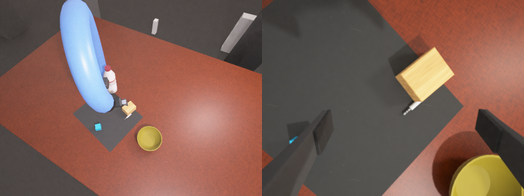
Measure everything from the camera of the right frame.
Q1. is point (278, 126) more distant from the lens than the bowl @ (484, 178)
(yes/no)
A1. No

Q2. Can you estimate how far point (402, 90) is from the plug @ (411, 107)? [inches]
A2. Straight line: 1.1 inches.

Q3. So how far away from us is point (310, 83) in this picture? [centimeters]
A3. Somewhere near 25.7 centimeters.

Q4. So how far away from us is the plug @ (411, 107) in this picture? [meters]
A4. About 0.278 meters from the camera.

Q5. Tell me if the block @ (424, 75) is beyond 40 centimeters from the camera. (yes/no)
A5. No

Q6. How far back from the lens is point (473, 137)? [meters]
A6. Depth: 0.306 meters.

